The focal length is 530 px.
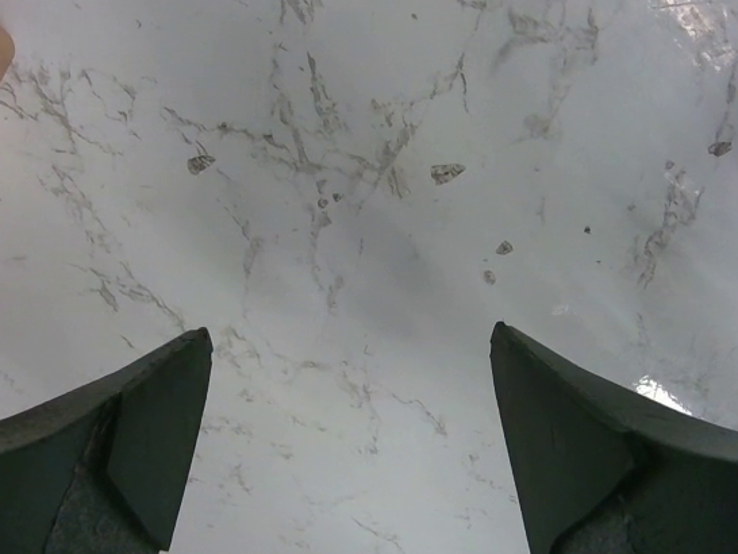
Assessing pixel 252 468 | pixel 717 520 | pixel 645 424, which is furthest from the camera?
pixel 252 468

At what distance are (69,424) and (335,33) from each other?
0.133 m

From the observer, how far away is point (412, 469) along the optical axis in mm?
231

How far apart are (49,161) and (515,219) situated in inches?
6.67

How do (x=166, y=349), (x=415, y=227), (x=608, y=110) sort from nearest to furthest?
(x=166, y=349), (x=608, y=110), (x=415, y=227)

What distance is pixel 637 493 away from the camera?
0.074 metres

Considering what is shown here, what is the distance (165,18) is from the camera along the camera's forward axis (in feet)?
0.544

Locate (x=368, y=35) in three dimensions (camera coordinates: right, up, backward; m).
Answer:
(0.000, 0.074, -0.162)

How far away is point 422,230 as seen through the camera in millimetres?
186

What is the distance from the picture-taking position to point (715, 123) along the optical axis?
0.161 meters

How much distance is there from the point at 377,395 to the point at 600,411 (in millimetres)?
136

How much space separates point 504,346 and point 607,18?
10.0 centimetres

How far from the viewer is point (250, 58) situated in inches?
6.63

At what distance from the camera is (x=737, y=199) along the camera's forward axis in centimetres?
16.9

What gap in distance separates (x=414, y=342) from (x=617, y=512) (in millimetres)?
127

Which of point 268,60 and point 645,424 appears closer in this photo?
point 645,424

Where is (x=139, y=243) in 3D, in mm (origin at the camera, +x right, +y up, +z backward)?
(-88, 13, -201)

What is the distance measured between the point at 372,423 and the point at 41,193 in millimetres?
159

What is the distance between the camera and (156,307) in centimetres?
21.2

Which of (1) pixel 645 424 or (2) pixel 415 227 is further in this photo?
(2) pixel 415 227

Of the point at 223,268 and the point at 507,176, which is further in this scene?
the point at 223,268

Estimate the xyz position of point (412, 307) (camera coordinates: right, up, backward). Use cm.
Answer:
(1.6, -1.1, -19.9)

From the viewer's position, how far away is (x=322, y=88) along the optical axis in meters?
0.170
